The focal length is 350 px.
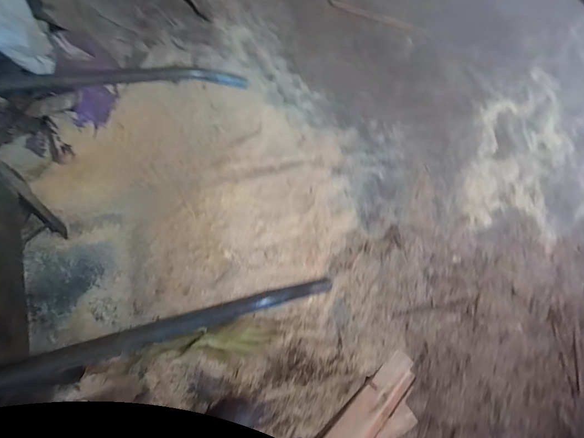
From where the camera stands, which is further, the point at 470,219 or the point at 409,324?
the point at 470,219

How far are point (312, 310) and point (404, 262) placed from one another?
1.284 feet

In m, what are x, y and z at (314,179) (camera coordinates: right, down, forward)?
(0.087, -0.159, 1.425)

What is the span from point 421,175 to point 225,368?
1.06 meters

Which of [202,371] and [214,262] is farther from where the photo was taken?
[214,262]

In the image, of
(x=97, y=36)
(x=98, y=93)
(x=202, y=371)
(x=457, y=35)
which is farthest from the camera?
(x=457, y=35)

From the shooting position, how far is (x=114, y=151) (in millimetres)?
1365

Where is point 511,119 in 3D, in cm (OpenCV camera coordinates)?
(96.4, -44.1, 162.6)

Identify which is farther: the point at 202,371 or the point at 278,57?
the point at 278,57

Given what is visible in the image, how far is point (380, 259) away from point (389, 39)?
1074 millimetres

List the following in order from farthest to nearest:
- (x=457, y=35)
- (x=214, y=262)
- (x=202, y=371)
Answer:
(x=457, y=35) > (x=214, y=262) > (x=202, y=371)

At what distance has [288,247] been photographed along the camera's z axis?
1.33 m

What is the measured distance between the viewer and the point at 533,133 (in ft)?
5.29

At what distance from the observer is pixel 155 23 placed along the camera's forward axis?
5.507 feet

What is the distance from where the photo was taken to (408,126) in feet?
5.20

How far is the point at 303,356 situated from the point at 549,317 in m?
0.90

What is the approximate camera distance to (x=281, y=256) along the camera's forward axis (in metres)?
1.31

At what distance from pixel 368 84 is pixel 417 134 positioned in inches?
12.35

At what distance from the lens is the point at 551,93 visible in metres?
1.72

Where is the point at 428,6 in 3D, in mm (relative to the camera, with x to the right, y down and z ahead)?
(669, -1045, 1786)

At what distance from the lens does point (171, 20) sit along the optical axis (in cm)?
169.4

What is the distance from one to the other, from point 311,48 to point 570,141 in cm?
121.1

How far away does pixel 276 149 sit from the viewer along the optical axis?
4.771 ft
